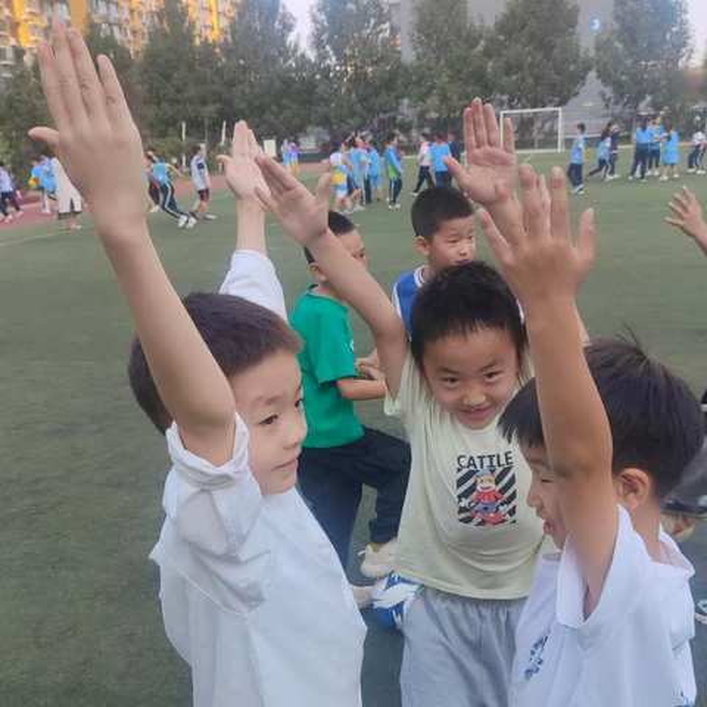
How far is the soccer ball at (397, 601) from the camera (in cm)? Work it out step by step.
Endpoints: (401, 576), (382, 625)
Real size ≈ 18.6 cm
Size in pixels = √((401 − 382)² + (625 − 576)²) = 53 px
Focal length ≈ 820 px
Distance = focal length × real size / size in pixels = 820 × 18.6 / 53 = 287.8 cm
